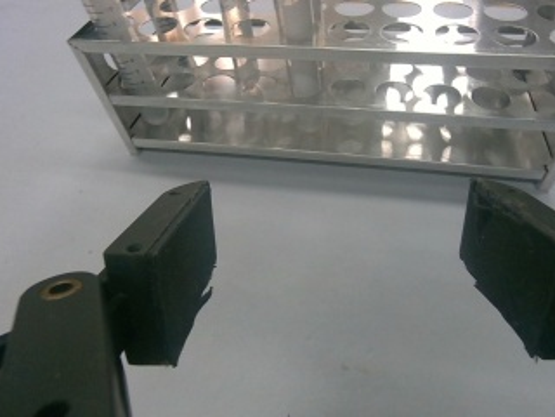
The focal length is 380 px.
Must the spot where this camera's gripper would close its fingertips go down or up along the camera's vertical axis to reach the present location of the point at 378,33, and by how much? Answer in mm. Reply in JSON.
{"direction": "up", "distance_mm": 84}

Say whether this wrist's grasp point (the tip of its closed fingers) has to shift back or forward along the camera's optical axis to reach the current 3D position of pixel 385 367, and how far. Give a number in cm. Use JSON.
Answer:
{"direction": "forward", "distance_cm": 3.2}

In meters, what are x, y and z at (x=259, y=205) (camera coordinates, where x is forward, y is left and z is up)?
(0.204, 0.009, 0.001)

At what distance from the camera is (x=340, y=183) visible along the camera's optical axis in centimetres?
20.7

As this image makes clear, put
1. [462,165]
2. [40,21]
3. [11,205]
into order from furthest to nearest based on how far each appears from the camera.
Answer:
[40,21]
[11,205]
[462,165]

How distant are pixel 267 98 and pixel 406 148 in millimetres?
77

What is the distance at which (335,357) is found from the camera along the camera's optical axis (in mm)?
148

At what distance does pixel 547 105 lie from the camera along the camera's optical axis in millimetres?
155

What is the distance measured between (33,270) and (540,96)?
0.816ft

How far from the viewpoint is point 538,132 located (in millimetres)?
175

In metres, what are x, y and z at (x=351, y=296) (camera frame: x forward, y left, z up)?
(0.164, -0.033, -0.039)

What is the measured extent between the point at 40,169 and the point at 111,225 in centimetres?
7.5

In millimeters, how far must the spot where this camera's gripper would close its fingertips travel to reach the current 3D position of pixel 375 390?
69

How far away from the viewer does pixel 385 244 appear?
0.585ft

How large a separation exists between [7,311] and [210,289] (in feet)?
0.301

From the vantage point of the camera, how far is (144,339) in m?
0.075

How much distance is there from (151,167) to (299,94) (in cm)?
10.4

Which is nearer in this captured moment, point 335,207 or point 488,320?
point 488,320

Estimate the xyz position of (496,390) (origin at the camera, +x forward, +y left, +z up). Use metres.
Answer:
(0.132, -0.081, -0.067)

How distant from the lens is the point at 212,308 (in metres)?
0.169

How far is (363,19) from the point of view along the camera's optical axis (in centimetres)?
17.1

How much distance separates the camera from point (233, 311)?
0.166 m

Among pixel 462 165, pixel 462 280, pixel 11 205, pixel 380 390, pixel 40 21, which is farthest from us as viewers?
pixel 40 21

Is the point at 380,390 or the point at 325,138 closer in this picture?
the point at 380,390

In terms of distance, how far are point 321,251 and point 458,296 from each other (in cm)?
6.4

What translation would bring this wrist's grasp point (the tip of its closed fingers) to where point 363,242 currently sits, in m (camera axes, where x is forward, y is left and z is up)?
(0.070, -0.023, -0.010)

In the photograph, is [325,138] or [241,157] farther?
[241,157]
